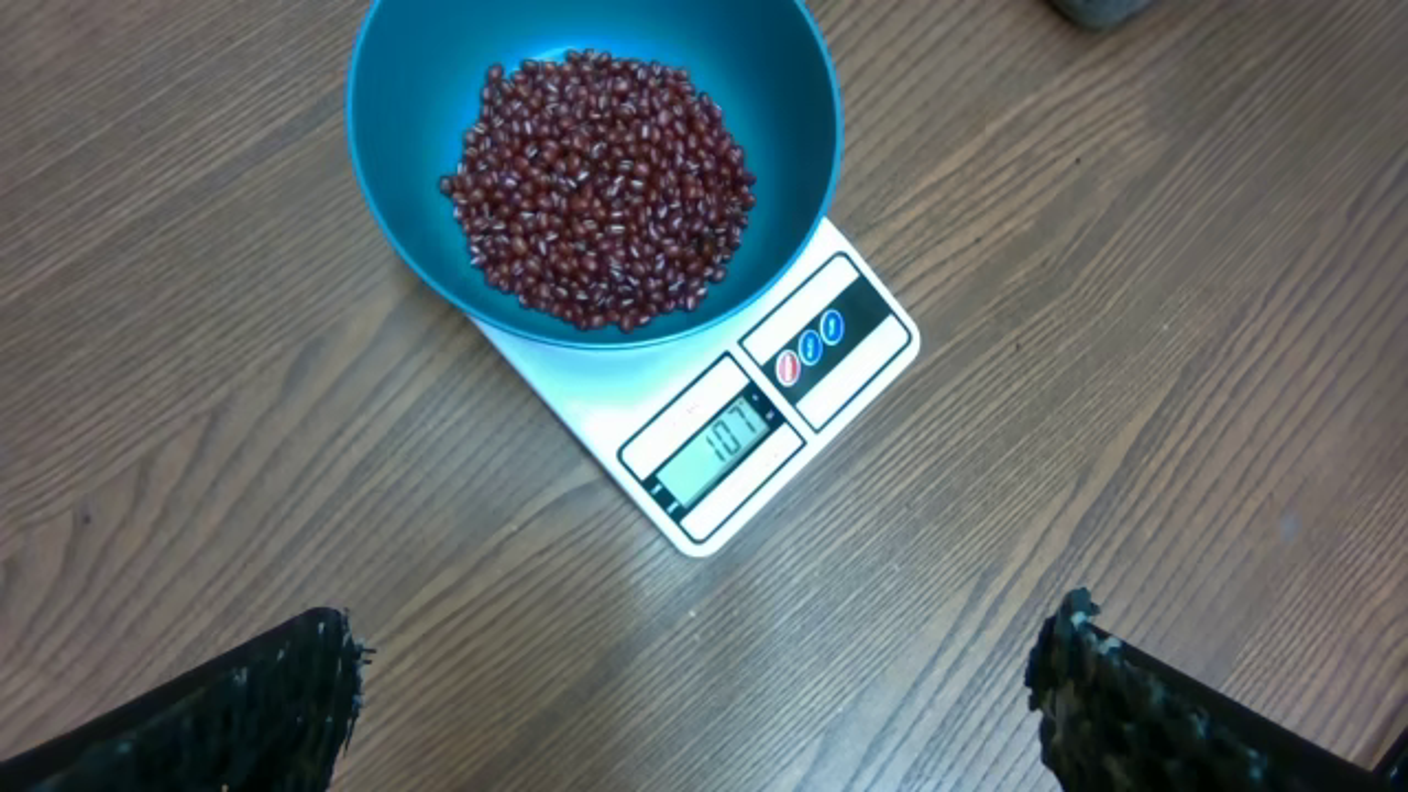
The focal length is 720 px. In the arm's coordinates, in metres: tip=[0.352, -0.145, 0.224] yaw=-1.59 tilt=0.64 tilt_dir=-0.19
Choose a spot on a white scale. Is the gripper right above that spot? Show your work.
White scale: pixel (707, 414)
Where the gripper would land: (641, 561)
Error right in the picture ≈ 0.027 m
Error up in the picture ≈ 0.065 m
Picture right, in the arm's axes = (cos(yaw), sin(yaw)) = (cos(-1.59), sin(-1.59)) = (-0.019, -1.000)
Picture up, in the arm's axes = (-sin(yaw), cos(yaw)) = (1.000, -0.019)
Move = error right × picture right + error up × picture up = 0.027 × (-0.019, -1.000) + 0.065 × (1.000, -0.019) = (0.064, -0.028) m
Target = tip + move = (0.352, -0.145) + (0.064, -0.028) = (0.416, -0.173) m
Distance to move = √(0.064² + (-0.028)²) = 0.070 m
Lined up (within 0.02 m)? 0.070 ≥ 0.02, so no
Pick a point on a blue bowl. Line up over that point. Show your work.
Blue bowl: pixel (744, 42)
Where the gripper would land: (641, 561)
Error right in the picture ≈ 0.034 m
Error up in the picture ≈ 0.209 m
Picture right, in the arm's axes = (cos(yaw), sin(yaw)) = (cos(-1.59), sin(-1.59)) = (-0.019, -1.000)
Picture up, in the arm's axes = (-sin(yaw), cos(yaw)) = (1.000, -0.019)
Move = error right × picture right + error up × picture up = 0.034 × (-0.019, -1.000) + 0.209 × (1.000, -0.019) = (0.208, -0.038) m
Target = tip + move = (0.352, -0.145) + (0.208, -0.038) = (0.560, -0.183) m
Distance to move = √(0.208² + (-0.038)²) = 0.211 m
Already lined up (within 0.02 m)? 0.211 ≥ 0.02, so no
